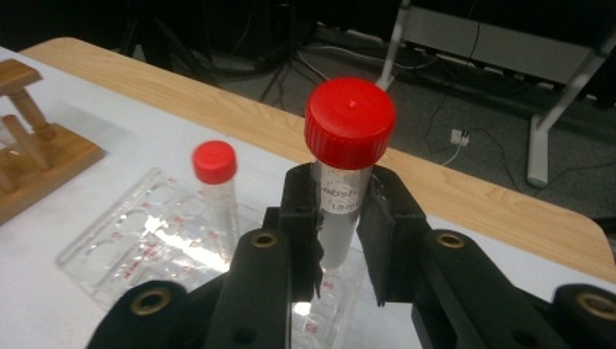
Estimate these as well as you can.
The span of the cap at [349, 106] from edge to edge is 1.7 cm.
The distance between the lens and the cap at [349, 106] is 6.1 cm.
